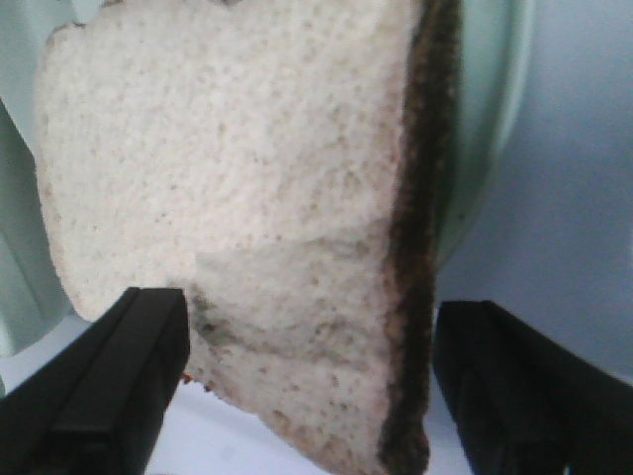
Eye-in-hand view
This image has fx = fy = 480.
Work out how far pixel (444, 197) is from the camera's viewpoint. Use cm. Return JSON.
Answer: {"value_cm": 10.3}
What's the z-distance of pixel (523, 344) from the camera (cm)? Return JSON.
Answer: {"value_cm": 8.7}
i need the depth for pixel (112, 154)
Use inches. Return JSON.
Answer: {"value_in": 5.5}
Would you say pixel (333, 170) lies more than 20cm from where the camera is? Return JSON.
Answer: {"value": false}
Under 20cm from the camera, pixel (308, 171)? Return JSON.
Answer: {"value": true}
